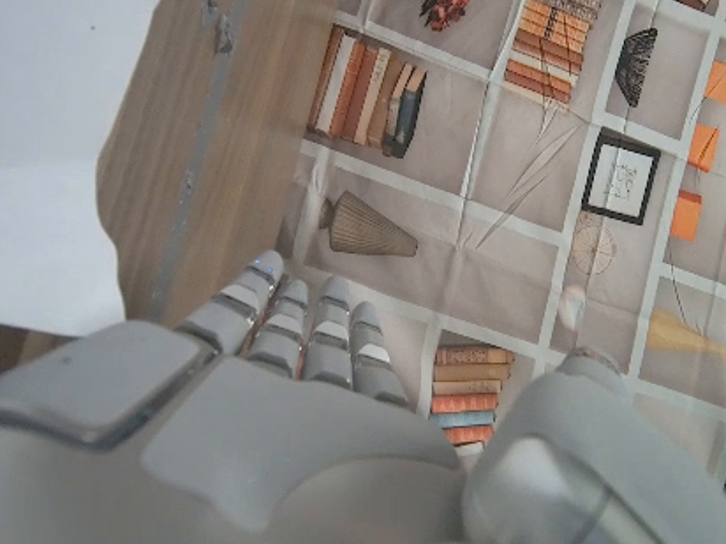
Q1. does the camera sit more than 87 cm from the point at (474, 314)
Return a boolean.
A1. False

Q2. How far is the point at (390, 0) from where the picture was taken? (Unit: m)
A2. 0.55 m

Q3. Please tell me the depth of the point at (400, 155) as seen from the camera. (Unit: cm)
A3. 54 cm

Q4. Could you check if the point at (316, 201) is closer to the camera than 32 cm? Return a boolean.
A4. False

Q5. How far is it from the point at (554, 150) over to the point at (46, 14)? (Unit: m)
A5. 0.56 m

